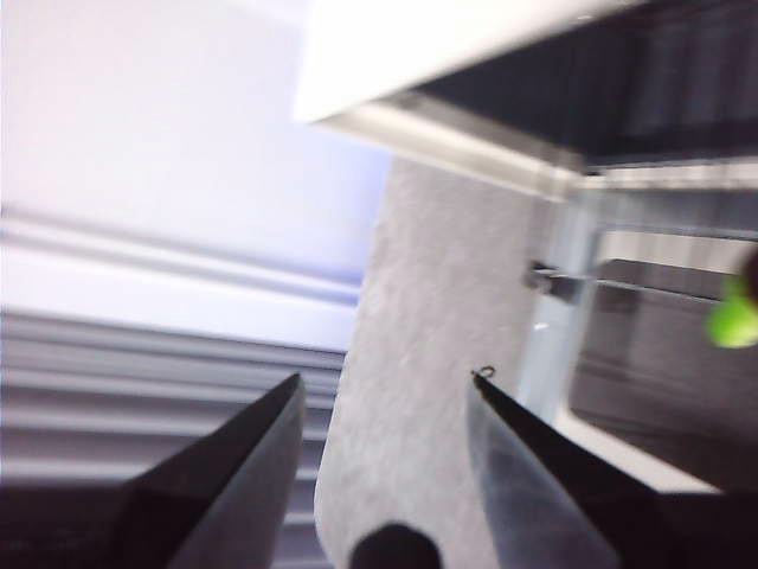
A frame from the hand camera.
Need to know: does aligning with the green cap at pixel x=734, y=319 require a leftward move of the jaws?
No

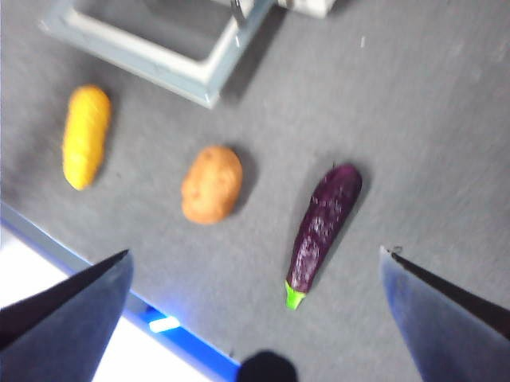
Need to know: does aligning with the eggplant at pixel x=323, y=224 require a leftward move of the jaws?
No

